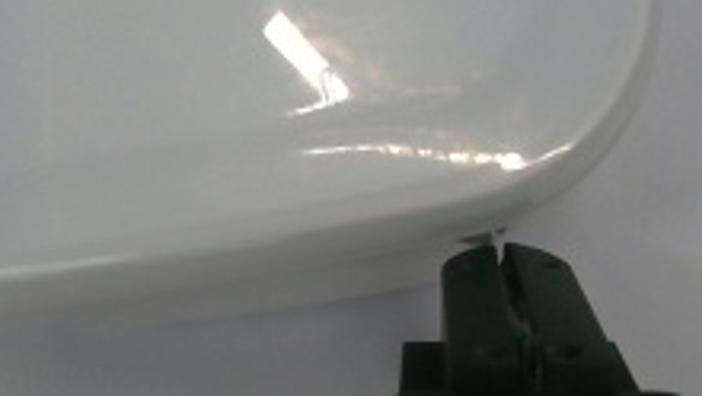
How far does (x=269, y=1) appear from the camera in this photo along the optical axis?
0.547ft

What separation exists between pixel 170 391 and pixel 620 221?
0.10 m

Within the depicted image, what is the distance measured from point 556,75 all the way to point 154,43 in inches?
3.60

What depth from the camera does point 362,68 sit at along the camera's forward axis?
0.16 metres

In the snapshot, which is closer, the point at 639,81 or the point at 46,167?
the point at 639,81

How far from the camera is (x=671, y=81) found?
143 millimetres

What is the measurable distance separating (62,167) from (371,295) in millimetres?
77

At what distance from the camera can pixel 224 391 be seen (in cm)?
14.5

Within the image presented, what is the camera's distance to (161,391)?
14.7 cm

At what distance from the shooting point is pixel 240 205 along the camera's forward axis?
0.499ft

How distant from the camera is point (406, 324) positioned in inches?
5.30

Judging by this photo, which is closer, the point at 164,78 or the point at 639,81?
the point at 639,81

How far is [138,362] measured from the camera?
15.0cm

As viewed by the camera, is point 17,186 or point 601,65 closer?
point 601,65

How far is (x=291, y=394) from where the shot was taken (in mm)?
142

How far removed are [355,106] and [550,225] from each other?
0.05 meters

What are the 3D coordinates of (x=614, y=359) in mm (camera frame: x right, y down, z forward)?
(30, 18, 74)

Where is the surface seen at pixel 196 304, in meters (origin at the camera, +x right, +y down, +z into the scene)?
(-0.032, 0.023, 0.148)

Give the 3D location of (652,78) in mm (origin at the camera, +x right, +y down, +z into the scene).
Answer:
(64, -25, 142)

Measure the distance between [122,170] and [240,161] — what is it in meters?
0.03

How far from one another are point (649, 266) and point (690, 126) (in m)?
0.03
